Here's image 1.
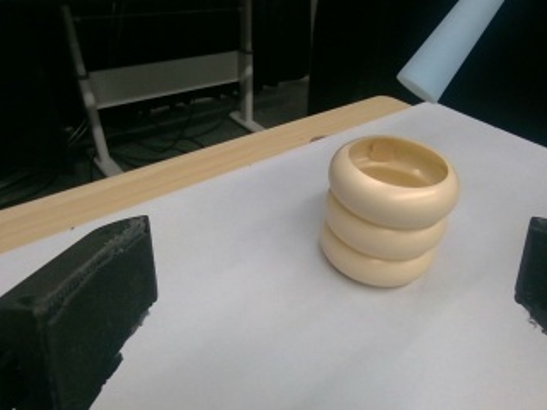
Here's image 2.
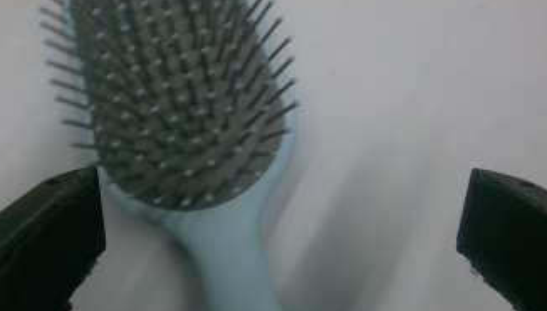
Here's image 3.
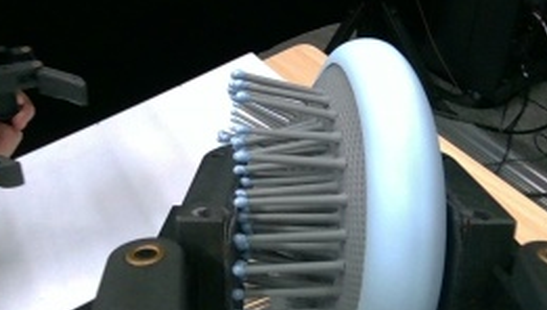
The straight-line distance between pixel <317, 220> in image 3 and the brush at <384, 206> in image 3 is 1.4 cm.
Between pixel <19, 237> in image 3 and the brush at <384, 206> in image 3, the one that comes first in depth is the brush at <384, 206> in image 3.
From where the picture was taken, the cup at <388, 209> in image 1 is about 25.7 cm away.
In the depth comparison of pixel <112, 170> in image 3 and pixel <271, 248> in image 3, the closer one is pixel <271, 248> in image 3.
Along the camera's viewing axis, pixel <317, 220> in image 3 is 8.2 cm out.
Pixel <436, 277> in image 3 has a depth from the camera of 7.2 cm.
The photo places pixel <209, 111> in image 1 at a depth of 214.0 cm.
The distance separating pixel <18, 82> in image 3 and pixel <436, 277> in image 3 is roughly 38.3 cm.
